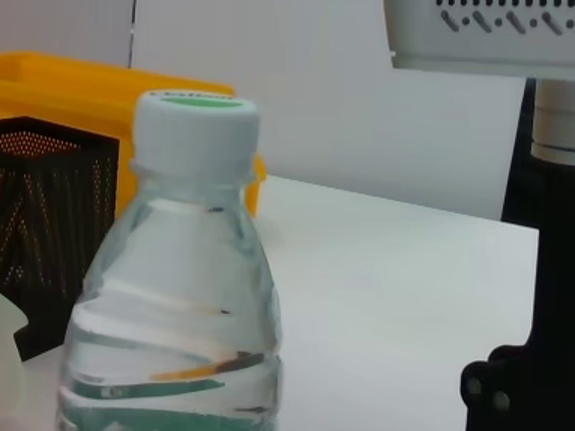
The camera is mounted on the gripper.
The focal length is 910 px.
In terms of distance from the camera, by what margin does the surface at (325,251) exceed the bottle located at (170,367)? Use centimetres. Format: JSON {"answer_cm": 48.2}
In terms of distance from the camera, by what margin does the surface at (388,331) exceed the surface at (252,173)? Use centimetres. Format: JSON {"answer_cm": 33.1}
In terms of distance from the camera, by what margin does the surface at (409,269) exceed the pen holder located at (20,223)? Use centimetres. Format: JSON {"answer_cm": 24.0}
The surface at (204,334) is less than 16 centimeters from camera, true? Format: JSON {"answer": false}
